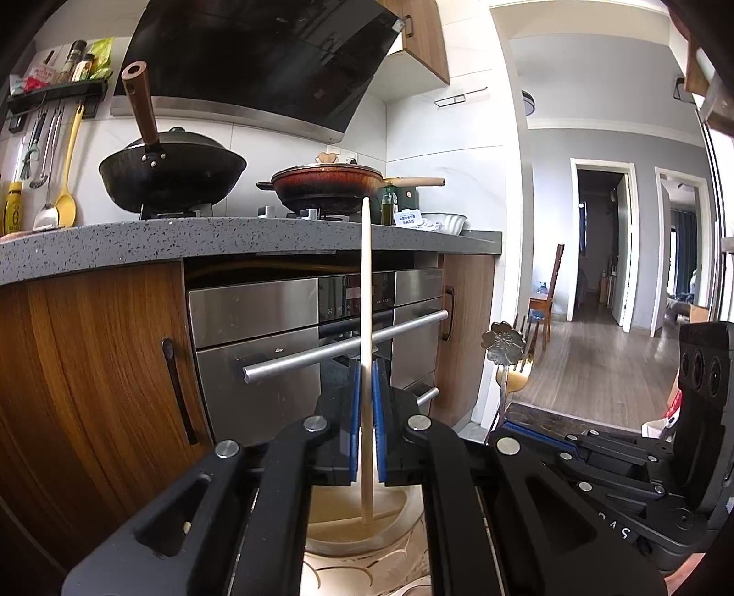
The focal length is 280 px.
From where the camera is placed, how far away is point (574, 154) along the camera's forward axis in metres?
2.42

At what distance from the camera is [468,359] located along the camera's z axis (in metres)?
0.94

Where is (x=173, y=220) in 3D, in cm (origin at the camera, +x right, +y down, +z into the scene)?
(-20.2, -8.6, 24.2)

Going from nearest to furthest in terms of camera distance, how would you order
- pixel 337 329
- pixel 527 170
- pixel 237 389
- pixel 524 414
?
pixel 237 389, pixel 337 329, pixel 527 170, pixel 524 414

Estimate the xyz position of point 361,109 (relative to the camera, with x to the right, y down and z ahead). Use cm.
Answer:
(-0.8, -92.9, 114.4)

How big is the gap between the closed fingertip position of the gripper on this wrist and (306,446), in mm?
62

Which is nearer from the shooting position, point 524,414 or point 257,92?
point 257,92

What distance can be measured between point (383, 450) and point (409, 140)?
1.40 meters

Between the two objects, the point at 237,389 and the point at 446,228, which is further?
the point at 446,228

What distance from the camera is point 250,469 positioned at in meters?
0.07

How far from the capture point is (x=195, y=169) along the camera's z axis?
0.42 metres

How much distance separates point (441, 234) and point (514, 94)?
2.877 ft

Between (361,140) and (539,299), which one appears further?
(539,299)

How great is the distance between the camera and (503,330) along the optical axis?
19.8 cm

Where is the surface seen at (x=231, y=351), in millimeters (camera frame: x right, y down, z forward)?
(-175, 68, 345)

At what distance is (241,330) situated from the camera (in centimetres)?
35.2

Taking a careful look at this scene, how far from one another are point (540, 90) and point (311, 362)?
351.2cm

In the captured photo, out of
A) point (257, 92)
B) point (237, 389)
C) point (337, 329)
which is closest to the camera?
point (237, 389)

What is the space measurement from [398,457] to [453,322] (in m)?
0.77

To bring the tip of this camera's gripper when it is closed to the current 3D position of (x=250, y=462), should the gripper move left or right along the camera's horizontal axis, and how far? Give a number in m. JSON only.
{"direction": "left", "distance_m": 0.032}

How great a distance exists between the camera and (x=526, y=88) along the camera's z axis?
2034mm

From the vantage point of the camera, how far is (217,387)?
332mm

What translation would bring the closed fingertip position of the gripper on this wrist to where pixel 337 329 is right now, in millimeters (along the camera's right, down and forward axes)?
(-44, 14, 348)

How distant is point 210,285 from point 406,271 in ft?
1.31

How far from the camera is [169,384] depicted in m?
0.28

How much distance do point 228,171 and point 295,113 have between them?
1.703 feet

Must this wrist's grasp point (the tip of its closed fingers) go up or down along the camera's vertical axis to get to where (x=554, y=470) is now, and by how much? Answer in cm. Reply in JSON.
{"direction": "down", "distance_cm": 4.7}
